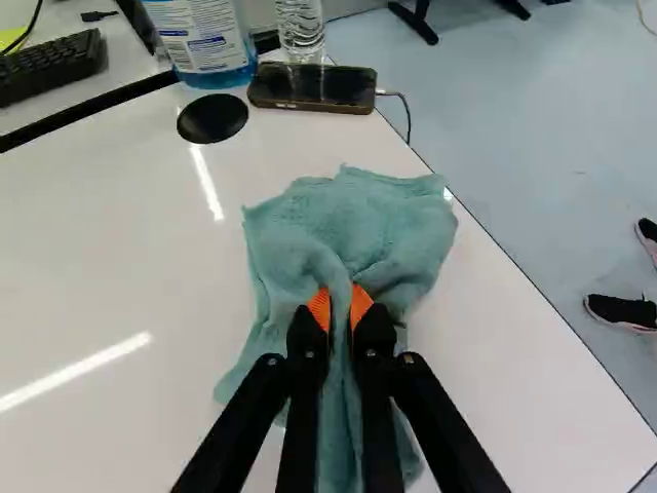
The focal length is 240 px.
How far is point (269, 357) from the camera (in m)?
0.125
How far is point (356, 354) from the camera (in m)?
0.120
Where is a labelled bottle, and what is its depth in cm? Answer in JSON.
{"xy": [203, 33], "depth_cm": 27.1}
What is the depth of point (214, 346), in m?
0.202
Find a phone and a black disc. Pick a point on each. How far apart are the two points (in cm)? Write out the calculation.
Phone: pixel (285, 86), depth: about 31.5 cm
Black disc: pixel (216, 117), depth: about 30.7 cm
Difference across the image: about 9.7 cm
Depth difference = 31.5 - 30.7 = 0.8 cm
Distance = sqrt(difference across the image^2 + depth difference^2) = sqrt(9.7^2 + 0.8^2) = 9.7 cm
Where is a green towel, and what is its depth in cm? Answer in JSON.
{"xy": [373, 230], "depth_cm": 17.0}
